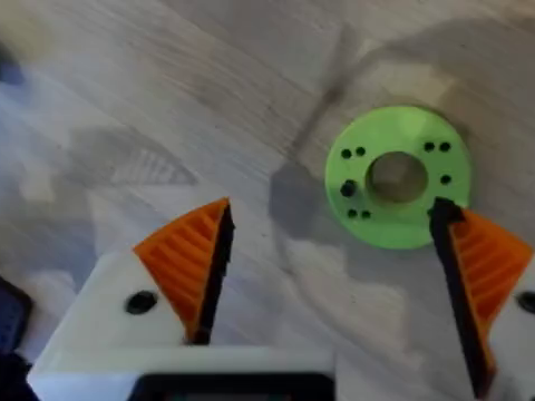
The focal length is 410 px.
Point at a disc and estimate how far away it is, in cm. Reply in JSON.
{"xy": [397, 129], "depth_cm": 23.5}
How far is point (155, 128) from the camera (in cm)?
29.0
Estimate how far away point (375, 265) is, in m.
0.282
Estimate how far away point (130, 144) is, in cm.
29.9
